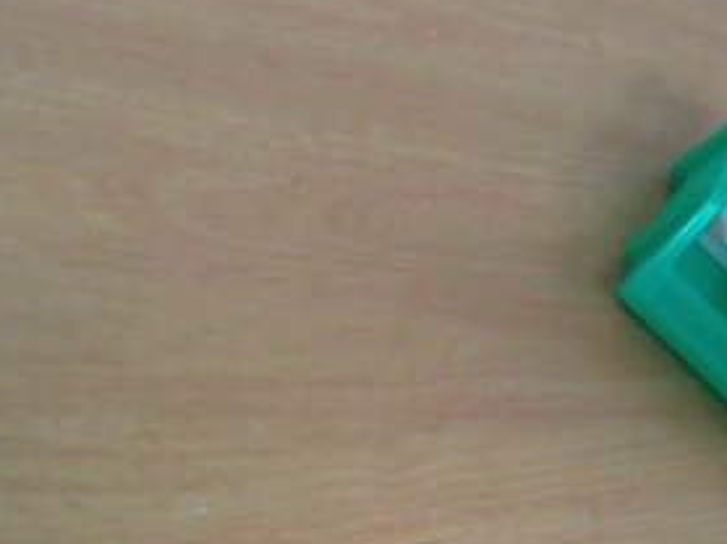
**I want to know how far the point at 320,357 is from the point at 294,205. Answer in inches. Return JSON.**
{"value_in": 3.0}

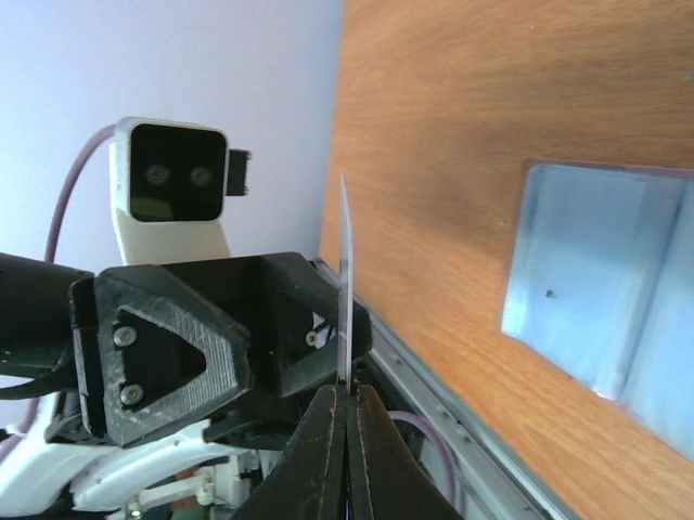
**I want to know how far the point at 26,219 is from the point at 401,308. Answer in inches. Return JSON.**
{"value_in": 20.0}

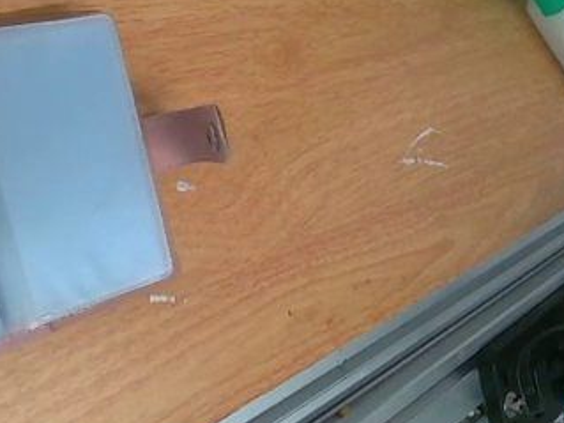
**I want to know how far the point at 114,360 is from the point at 66,30. Answer in inches. Return JSON.**
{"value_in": 4.6}

